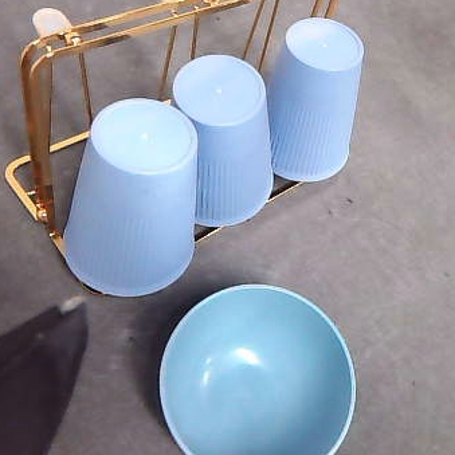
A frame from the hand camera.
[request] Is the bowl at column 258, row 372 higher or lower than the gripper's aim point in the wrist camera, and by what distance? Give it in meters. Just the number. Use signs: + is up.
[reply] -0.211
[request] What's the sideways correction so the jaws line up with the blue cup at column 129, row 228? Give it in meters. Just the number. Use signs: + is left.
[reply] +0.109
[request] What's the approach-axis offset to the blue cup at column 129, row 228 from the fingertips? Give it in meters. Just the number.
[reply] 0.211
[request] I need to line up with the bowl. How far sideways? Give it in meters. Just the number. Use signs: + is left.
[reply] +0.042
[request] Looking down the gripper's axis, how far ahead of the tips is the bowl? Give it in meters. Just the number.
[reply] 0.241
